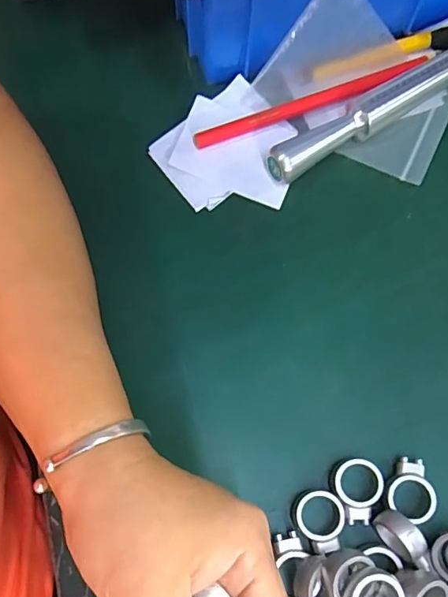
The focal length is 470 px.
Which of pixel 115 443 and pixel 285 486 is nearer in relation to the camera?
pixel 115 443

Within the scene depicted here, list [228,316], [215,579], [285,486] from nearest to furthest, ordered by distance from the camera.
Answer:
[215,579] < [285,486] < [228,316]

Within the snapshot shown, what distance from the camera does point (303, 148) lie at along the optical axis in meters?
0.30

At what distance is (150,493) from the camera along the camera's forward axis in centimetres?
16.4

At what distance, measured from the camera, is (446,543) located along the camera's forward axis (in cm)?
22.9

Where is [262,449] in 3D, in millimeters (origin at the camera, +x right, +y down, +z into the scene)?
(21, 85, 253)

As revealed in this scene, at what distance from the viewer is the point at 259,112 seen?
0.32 m

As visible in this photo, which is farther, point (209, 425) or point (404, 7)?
point (404, 7)

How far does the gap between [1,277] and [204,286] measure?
0.384ft

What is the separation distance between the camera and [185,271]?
0.29 m

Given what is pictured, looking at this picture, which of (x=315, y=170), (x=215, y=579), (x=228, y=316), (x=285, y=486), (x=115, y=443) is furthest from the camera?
(x=315, y=170)

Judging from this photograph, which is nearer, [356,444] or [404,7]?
[356,444]

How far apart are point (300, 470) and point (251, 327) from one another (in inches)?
3.38

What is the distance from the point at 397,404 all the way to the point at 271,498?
89 millimetres

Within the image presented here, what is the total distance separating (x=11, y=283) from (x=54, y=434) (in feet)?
0.23

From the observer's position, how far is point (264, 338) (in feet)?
0.90

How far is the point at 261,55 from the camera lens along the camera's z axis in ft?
1.04

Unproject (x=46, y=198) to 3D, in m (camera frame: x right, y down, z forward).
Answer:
(-0.086, -0.047, 0.237)

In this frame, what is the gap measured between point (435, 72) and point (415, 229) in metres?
0.10

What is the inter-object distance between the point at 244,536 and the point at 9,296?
5.55 inches

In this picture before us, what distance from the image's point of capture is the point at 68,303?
21.3 cm

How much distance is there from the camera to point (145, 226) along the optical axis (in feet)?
0.99

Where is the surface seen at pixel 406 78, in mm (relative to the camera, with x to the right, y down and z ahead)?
(108, -127, 310)
